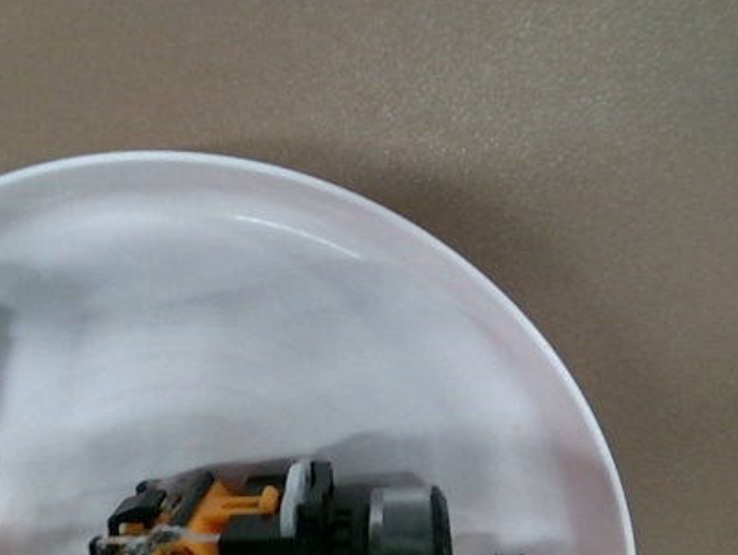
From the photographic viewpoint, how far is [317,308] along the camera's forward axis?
146 mm

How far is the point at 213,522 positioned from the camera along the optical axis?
13.7 cm

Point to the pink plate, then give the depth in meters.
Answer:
(510,347), 0.141 meters

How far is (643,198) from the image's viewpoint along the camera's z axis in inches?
5.85

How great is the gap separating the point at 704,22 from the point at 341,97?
0.072 meters

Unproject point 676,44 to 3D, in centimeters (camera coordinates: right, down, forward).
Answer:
(6.0, -4.6, 14.5)

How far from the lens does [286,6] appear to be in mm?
142

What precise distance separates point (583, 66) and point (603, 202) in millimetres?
27

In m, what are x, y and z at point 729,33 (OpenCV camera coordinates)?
(0.071, -0.048, 0.145)

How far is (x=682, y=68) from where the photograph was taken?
0.477ft

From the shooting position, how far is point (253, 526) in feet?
0.429

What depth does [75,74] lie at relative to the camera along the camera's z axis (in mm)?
143

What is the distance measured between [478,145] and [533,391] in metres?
0.051

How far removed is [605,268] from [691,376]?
3.0 centimetres

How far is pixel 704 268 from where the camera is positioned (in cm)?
15.1
